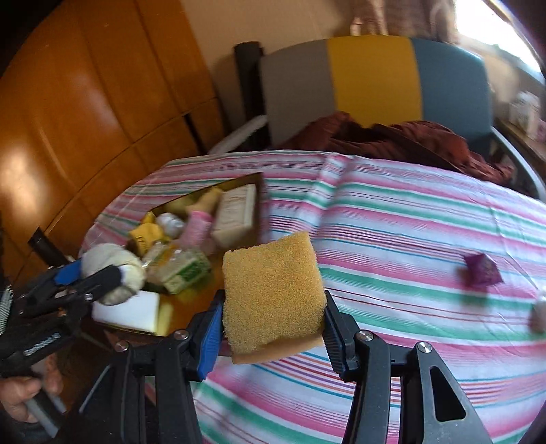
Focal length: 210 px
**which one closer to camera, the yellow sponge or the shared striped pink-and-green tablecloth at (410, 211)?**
the yellow sponge

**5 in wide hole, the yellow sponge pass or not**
yes

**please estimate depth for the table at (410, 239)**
9.5 in

